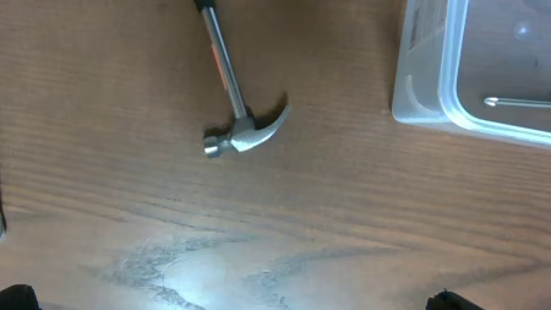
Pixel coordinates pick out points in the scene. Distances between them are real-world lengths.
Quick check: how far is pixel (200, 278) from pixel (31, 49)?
20.6 centimetres

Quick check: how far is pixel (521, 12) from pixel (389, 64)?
10.2 centimetres

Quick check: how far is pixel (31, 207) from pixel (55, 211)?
1.8 centimetres

